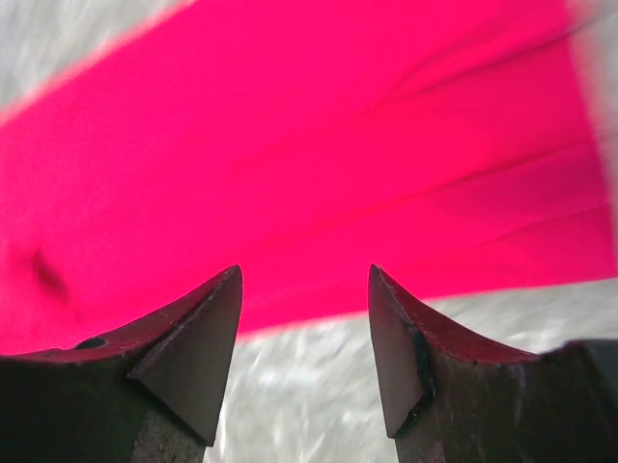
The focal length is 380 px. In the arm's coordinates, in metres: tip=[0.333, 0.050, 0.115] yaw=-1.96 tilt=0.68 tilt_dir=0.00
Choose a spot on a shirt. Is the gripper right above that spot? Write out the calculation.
Shirt: at (290, 164)
Going straight down, the gripper lands at: (358, 219)
Gap right in the picture ≈ -0.045 m
Gap up in the picture ≈ 0.034 m
Picture right, in the arm's axes = (cos(yaw), sin(yaw)) = (cos(-1.96), sin(-1.96)) = (-0.379, -0.925)
Picture up, in the arm's axes = (-sin(yaw), cos(yaw)) = (0.925, -0.379)
Move = gap right × picture right + gap up × picture up = -0.045 × (-0.379, -0.925) + 0.034 × (0.925, -0.379) = (0.049, 0.029) m
Goal = tip + move = (0.333, 0.050) + (0.049, 0.029) = (0.382, 0.079) m
Distance to move = √(0.049² + 0.029²) = 0.057 m
Lined up (within 0.02 m)? 0.057 ≥ 0.02, so no
